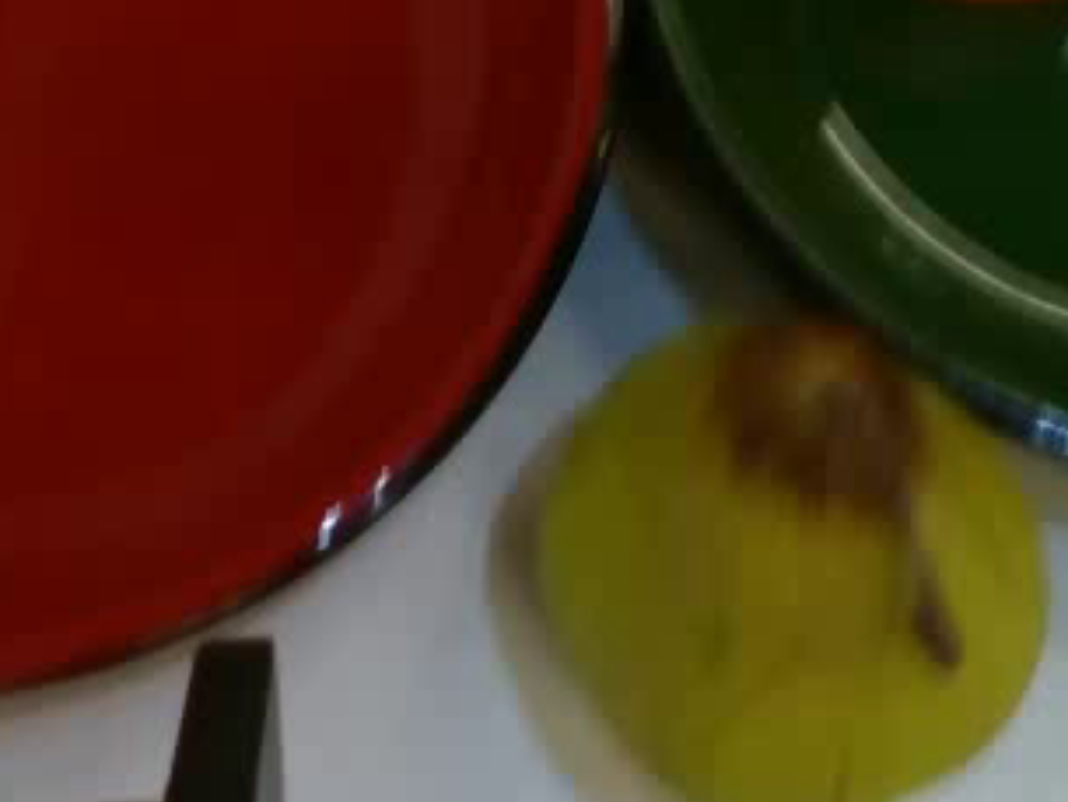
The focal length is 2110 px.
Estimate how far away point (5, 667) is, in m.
0.33
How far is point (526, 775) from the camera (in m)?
0.36
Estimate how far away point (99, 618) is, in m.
0.33
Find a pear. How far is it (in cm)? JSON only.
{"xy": [789, 555], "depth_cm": 29.2}
